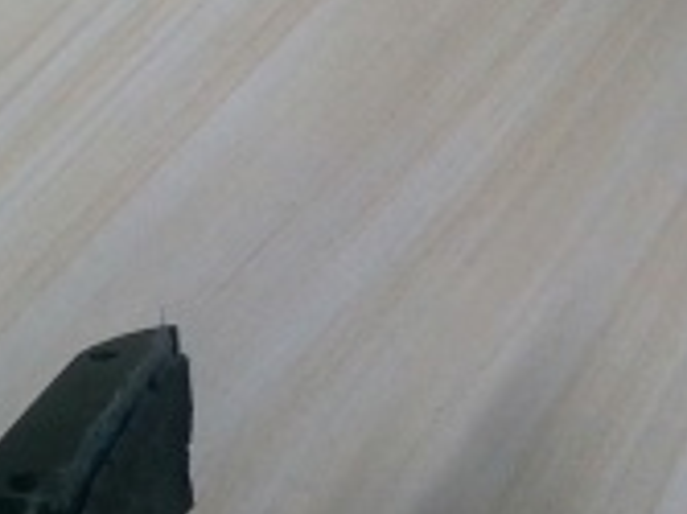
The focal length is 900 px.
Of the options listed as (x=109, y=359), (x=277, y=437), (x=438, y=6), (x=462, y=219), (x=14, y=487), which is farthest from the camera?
(x=438, y=6)

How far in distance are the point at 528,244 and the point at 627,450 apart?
0.136ft

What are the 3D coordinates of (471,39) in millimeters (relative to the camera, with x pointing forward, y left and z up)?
(187, -26, 44)

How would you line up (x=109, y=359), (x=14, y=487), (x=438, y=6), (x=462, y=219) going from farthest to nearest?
(x=438, y=6), (x=462, y=219), (x=109, y=359), (x=14, y=487)

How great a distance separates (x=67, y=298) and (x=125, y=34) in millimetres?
57

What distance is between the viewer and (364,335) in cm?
15.5

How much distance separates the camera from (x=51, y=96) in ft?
0.573

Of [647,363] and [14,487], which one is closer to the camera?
[14,487]

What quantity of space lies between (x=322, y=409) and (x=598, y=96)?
0.086 m

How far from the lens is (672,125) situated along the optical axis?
0.179m

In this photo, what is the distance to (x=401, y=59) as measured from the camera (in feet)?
0.601

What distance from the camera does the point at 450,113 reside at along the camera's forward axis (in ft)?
0.583

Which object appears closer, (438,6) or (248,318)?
(248,318)

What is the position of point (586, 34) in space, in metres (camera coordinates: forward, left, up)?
(0.189, -0.051, 0.046)

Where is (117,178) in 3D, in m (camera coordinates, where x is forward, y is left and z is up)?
(0.167, 0.041, 0.014)

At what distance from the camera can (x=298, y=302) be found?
15.7 centimetres

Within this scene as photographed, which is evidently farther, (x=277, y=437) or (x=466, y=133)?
(x=466, y=133)

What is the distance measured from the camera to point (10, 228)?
16.1 centimetres

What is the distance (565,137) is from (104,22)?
0.308 ft

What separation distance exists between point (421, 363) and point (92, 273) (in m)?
0.059

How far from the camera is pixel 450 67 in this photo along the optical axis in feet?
0.600

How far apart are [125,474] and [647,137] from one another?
13.6 centimetres

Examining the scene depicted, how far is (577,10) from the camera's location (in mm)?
192
